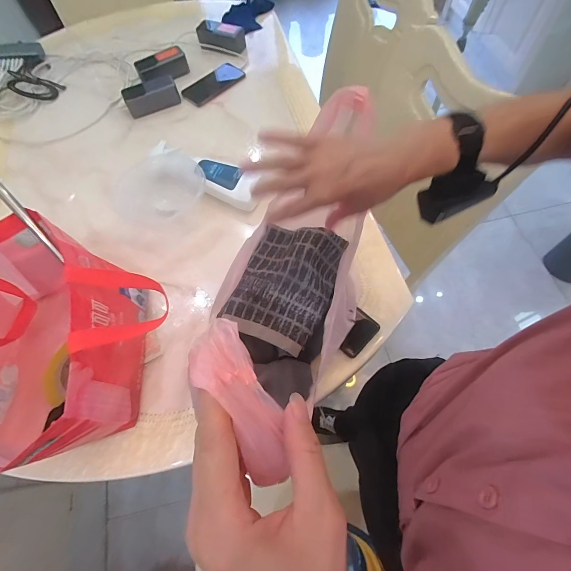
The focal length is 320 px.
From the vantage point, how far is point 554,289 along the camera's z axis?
148.2 centimetres

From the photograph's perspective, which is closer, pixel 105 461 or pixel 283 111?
pixel 105 461

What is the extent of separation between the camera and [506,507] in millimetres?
176

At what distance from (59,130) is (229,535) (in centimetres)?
105.5

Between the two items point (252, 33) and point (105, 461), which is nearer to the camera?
point (105, 461)

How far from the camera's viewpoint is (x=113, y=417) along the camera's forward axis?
443 millimetres

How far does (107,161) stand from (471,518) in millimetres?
922

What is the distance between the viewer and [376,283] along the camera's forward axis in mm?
585

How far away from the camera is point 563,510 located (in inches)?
6.20

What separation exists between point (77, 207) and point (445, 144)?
29.36 inches

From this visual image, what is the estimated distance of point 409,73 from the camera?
723 mm

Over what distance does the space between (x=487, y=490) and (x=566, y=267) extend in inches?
70.10

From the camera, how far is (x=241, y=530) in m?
0.13

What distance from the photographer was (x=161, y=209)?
26.29 inches

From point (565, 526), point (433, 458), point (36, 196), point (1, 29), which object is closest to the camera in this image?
point (565, 526)

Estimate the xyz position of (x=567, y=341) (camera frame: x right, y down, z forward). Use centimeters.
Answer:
(16.5, 3.3, 19.0)

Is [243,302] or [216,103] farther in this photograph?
[216,103]

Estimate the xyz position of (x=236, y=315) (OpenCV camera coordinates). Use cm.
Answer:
(-6.8, 4.2, 45.2)

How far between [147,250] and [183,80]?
55.4 cm

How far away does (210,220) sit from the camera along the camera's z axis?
66.7 centimetres

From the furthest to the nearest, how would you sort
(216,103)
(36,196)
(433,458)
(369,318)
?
(216,103) → (36,196) → (369,318) → (433,458)

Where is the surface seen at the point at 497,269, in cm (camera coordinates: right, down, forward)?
(102.3, -7.8, 156.2)

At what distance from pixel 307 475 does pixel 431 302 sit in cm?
151.3
